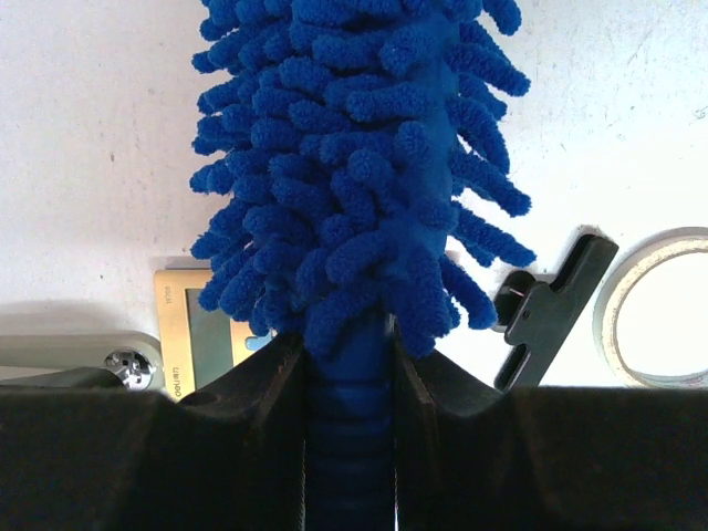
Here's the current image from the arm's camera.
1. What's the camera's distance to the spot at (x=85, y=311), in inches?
9.7 inches.
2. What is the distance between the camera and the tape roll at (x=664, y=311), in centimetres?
23.2 centimetres.
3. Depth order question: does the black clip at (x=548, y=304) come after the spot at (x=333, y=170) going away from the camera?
Yep.
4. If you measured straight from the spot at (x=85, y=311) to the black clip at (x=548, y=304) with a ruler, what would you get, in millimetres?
254 millimetres.
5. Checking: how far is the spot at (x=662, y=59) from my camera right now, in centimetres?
20.8 centimetres.
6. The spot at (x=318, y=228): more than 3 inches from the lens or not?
Yep.
